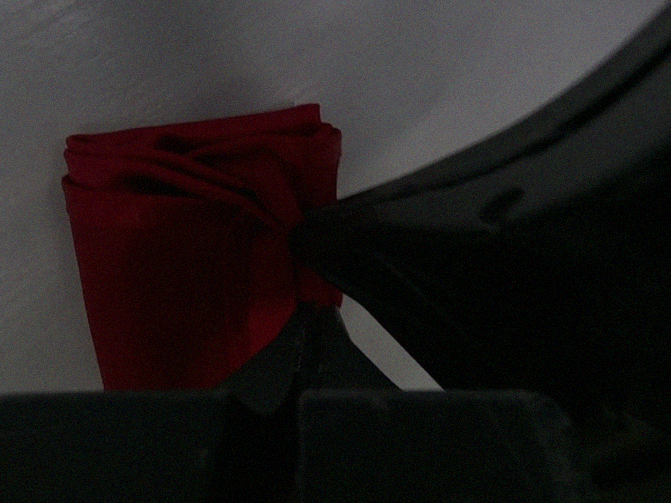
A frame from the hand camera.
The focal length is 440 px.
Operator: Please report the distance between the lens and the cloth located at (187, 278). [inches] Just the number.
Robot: 5.1
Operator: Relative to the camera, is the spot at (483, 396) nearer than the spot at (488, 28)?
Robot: Yes.
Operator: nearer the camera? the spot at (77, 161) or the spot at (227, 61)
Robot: spot at (77, 161)
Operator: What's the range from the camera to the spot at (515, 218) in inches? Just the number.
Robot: 2.8
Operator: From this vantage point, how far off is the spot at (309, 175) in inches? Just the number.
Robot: 5.2
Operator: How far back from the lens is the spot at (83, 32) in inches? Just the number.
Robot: 4.3
